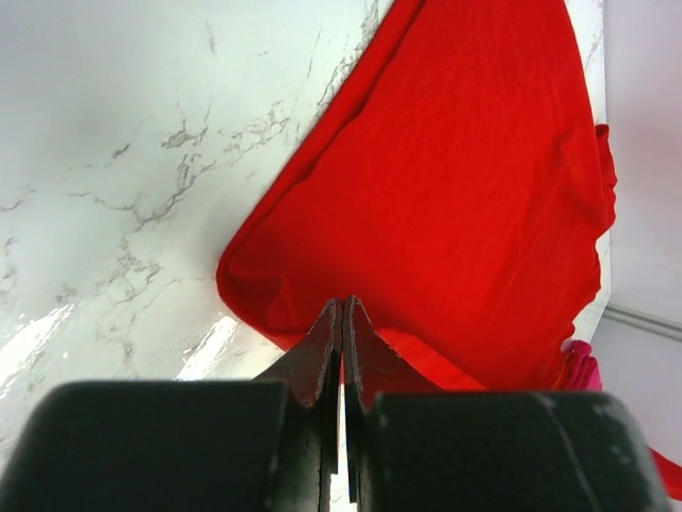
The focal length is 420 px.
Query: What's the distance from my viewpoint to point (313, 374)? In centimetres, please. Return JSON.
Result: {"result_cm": 8.1}
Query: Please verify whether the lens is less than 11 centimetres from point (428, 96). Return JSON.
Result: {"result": false}
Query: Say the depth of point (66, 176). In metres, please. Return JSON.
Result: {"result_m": 0.138}
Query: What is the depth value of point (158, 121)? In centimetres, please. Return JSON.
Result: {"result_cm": 15.4}
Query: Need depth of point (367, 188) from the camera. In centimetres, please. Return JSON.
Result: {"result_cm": 24.1}
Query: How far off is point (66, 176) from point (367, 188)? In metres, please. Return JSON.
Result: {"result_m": 0.148}
